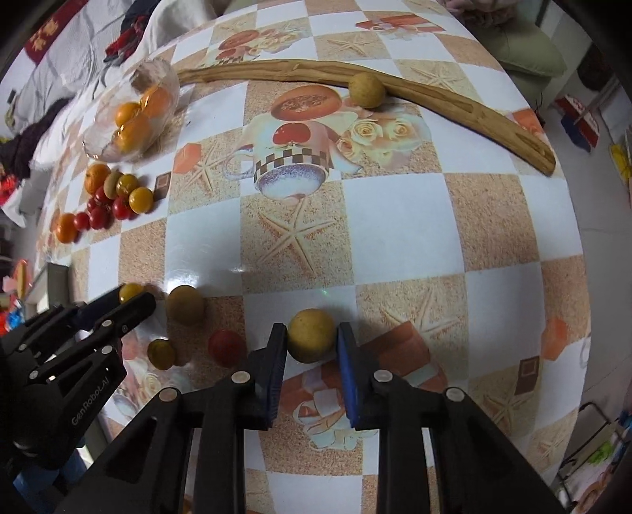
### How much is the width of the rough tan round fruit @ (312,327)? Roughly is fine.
0.02 m

